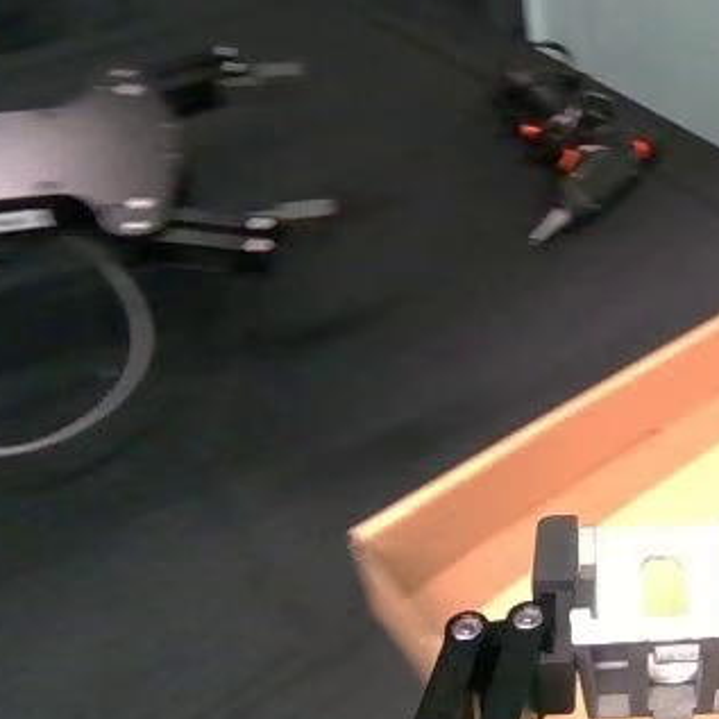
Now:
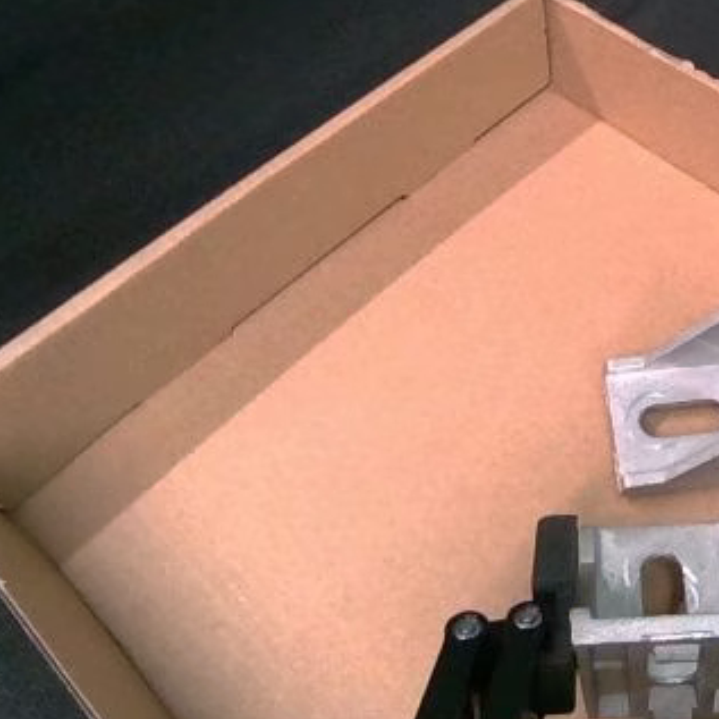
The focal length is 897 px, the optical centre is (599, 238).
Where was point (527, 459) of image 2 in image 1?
out of view
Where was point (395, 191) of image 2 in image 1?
[653, 427]
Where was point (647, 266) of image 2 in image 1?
out of view
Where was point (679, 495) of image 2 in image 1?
out of view
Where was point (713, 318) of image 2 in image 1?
out of view
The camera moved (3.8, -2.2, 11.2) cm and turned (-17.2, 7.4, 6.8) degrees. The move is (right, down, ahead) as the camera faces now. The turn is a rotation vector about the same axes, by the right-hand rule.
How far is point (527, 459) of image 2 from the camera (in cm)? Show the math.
Match in image 1: out of view, so can't triangulate
Depth: about 22.3 cm
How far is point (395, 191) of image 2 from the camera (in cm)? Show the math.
Match in image 1: (653, 427)
Lens distortion: small
With the camera's turn undone = (653, 427) rotated by (17.2, -7.4, -6.8) degrees = (542, 154)
Parallax in x = 542 - 395 = 147 px
Pixels from centre = 542 - 599 = -57 px
Depth = (focal length * move right - pixels from centre * move ahead) / parallax = (897 * 3.8 - (-57) * 11.2) / 147 = (3408.6 - (-638.4)) / 147 = 4047 / 147 = 27.5 cm
